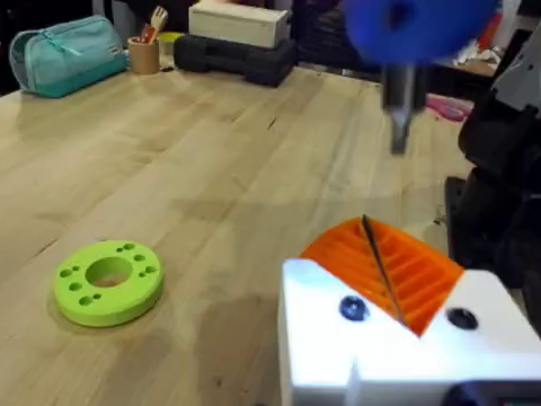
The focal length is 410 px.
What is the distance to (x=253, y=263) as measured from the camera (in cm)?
40.2

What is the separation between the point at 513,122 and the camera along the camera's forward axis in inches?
15.64

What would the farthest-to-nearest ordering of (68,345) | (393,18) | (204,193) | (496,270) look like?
1. (204,193)
2. (496,270)
3. (68,345)
4. (393,18)

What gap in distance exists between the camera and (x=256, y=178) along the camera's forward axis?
1.750 ft

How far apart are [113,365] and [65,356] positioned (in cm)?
3.6

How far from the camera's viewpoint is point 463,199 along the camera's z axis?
1.548 ft

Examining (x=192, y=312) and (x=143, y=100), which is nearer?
(x=192, y=312)

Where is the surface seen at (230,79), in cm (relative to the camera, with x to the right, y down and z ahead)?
(-8.2, -25.3, 84.2)

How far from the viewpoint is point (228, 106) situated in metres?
0.724

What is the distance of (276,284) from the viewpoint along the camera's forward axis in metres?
0.382

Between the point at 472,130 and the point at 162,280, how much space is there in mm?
344

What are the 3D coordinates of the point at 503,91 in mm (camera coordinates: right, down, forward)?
(226, -108, 404)

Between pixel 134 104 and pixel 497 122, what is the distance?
539mm

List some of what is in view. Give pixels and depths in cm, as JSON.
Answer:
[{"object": "disc", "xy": [109, 280], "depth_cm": 35.9}, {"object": "teal pouch", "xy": [70, 55], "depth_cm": 67.4}]

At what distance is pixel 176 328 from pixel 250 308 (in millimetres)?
65

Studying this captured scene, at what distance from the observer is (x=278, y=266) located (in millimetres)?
402

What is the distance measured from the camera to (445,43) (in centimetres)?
9.4
